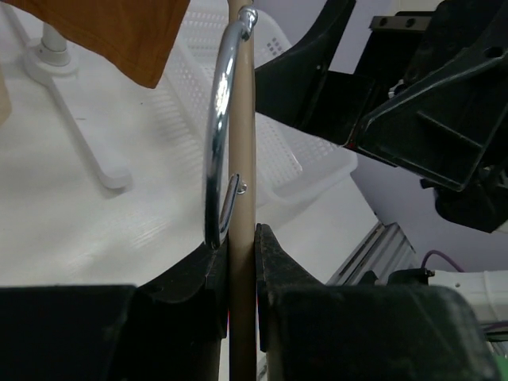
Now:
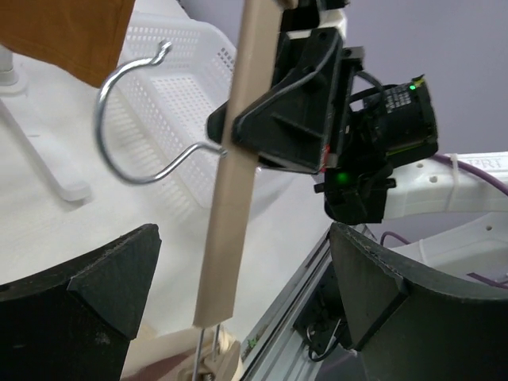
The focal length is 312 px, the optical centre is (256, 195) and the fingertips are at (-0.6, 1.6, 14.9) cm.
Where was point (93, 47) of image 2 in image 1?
[142, 41]
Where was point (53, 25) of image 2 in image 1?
[106, 12]
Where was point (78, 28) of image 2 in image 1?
[131, 17]
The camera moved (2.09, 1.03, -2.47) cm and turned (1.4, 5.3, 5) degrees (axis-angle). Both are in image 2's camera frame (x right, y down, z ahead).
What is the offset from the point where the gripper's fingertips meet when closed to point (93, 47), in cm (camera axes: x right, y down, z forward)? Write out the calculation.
Same point in image 1: (142, 41)
Lens distortion: small
Corrected for the turn = (142, 41) rotated by (-1.4, -5.3, -5) degrees = (96, 56)
Shift in y = 56 - 47 = 9 px, too small to triangulate
Estimated depth ≈ 28.0 cm
Right of the camera ≈ -14.9 cm
Down from the camera ≈ -13.5 cm
From the fingertips = (right, down, depth) - fingertips = (-14.9, -13.5, 28.0) - (-0.6, 1.6, 14.9) = (-14.3, -15.1, 13.1) cm
Between the fingers? no
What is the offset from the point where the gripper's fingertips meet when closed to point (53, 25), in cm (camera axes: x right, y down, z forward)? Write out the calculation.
Same point in image 1: (106, 12)
Lens distortion: small
Corrected for the turn = (106, 12) rotated by (-1.4, -5.3, -5) degrees = (55, 28)
Shift in y = 28 - 25 = 3 px, too small to triangulate
Estimated depth ≈ 26.7 cm
Right of the camera ≈ -17.6 cm
Down from the camera ≈ -14.7 cm
From the fingertips = (right, down, depth) - fingertips = (-17.6, -14.7, 26.7) - (-0.6, 1.6, 14.9) = (-17.0, -16.3, 11.8) cm
Between the fingers? no
